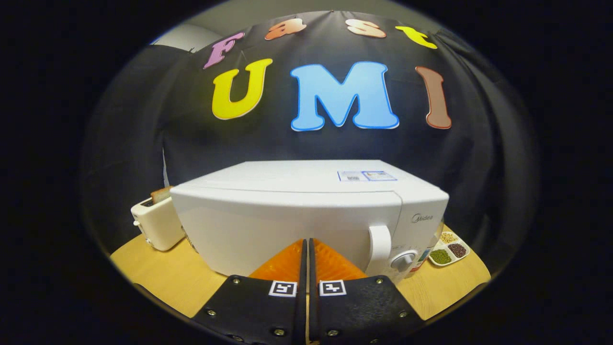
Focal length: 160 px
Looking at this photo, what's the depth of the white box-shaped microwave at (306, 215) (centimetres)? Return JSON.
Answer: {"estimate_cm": 13.9}
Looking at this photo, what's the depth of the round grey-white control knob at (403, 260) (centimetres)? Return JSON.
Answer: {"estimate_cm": 14.6}
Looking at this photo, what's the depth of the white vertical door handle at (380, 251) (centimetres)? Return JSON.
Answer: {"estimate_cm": 12.0}
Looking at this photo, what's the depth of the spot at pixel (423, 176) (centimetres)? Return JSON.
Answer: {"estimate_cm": 44.3}
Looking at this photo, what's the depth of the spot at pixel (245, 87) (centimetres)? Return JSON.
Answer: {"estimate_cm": 49.5}
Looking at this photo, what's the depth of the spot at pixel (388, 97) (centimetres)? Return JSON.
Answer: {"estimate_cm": 39.9}
